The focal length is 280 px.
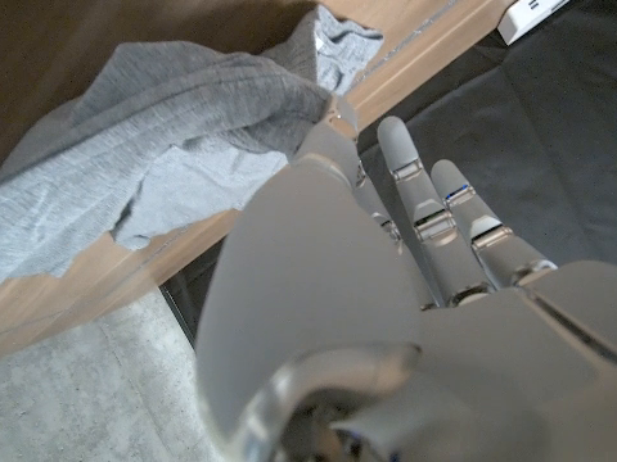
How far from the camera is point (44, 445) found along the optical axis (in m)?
0.787

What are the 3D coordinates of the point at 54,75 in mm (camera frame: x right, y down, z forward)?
(-172, -97, 220)

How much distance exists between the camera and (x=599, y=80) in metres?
0.542

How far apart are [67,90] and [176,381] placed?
1.061 m

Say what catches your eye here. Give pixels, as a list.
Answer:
- shorts [158,180]

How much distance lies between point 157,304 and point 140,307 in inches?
2.08

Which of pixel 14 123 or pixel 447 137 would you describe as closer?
pixel 14 123

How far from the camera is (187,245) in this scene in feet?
2.618

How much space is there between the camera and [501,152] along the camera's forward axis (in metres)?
0.623

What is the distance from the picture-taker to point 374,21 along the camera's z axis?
13.99 inches

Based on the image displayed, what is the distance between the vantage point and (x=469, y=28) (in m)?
0.533

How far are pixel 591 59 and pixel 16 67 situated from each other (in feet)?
2.863

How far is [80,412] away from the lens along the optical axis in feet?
2.837

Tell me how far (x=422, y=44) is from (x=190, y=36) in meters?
0.405

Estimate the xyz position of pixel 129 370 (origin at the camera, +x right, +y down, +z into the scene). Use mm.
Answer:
(-585, 427, 990)

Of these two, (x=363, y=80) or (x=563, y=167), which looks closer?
(x=363, y=80)

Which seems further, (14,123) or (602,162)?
(602,162)

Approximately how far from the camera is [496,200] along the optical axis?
0.635 metres
